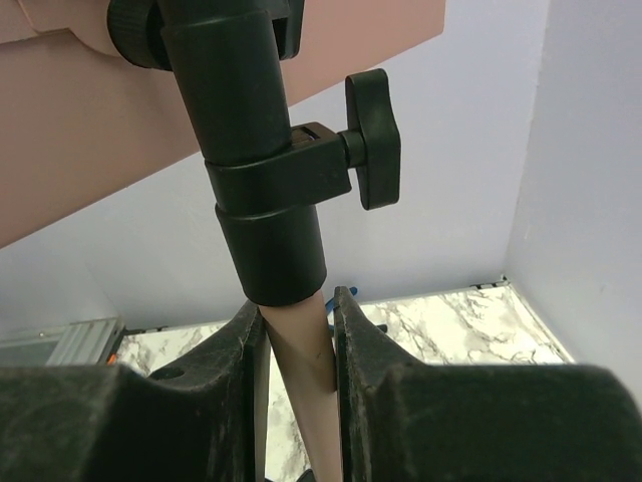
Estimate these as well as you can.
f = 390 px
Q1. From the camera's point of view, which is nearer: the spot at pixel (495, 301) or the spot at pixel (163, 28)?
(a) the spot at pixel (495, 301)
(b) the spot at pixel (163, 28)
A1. b

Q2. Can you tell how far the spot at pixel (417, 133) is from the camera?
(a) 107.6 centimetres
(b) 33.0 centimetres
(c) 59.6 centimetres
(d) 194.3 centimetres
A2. c

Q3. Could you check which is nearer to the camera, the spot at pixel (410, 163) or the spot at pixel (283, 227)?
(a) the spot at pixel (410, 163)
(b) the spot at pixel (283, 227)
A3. b

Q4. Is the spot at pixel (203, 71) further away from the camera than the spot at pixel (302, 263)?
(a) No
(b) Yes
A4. a

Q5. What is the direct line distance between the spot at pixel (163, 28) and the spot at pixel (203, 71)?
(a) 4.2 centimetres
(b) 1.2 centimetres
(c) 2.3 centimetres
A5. b

